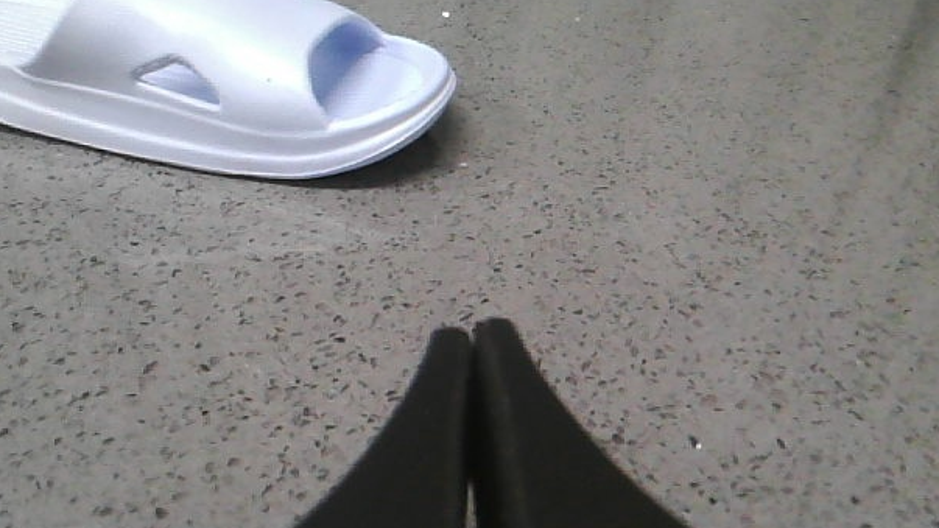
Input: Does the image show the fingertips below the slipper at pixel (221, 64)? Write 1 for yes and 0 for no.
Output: 1.
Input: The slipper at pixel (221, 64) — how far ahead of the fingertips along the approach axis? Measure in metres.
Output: 0.158 m or so.
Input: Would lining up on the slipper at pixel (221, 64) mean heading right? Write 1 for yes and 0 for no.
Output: 0
